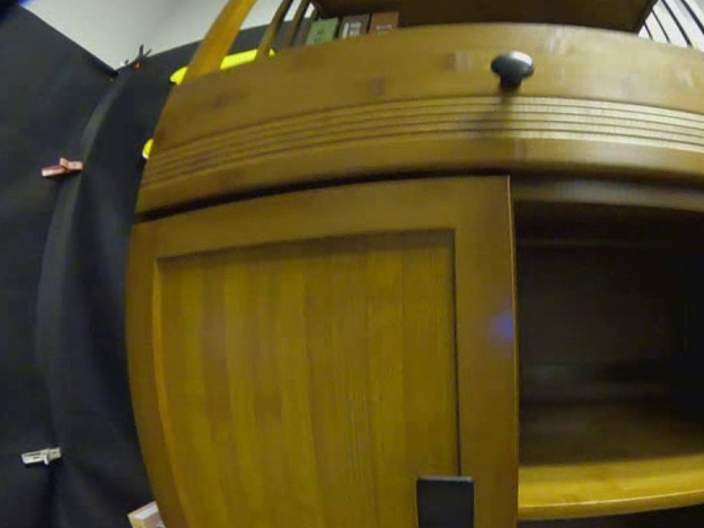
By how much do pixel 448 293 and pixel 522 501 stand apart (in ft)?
0.506

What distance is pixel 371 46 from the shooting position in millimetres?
279

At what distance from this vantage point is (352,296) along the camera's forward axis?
0.800 feet

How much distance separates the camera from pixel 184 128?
1.020 ft

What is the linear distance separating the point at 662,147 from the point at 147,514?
0.688m

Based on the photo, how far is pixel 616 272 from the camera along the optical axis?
0.507 meters

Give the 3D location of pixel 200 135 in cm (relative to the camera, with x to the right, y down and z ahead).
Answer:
(-12.3, -11.6, 30.2)

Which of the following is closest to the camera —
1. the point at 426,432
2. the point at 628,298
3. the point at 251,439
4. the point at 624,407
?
the point at 426,432

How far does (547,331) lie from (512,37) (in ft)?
1.423

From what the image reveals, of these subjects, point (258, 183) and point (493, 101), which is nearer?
point (493, 101)

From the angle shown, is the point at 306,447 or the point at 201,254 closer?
the point at 306,447

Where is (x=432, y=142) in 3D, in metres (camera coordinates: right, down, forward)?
(0.044, -0.085, 0.243)

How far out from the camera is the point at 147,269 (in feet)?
0.952

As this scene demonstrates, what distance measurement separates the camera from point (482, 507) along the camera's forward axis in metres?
0.198

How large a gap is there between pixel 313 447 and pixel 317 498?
0.041 m

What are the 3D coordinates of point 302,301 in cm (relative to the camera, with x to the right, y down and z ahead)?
(-3.0, 2.4, 25.2)

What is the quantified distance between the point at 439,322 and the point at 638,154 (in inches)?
6.61

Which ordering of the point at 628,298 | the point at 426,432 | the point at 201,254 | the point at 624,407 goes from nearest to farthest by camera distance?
1. the point at 426,432
2. the point at 201,254
3. the point at 624,407
4. the point at 628,298

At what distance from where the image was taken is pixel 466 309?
8.76 inches

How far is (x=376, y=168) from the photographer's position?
0.249 m

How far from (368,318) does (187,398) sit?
5.79 inches

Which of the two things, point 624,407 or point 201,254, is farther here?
point 624,407

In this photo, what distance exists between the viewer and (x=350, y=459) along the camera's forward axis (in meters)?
0.229
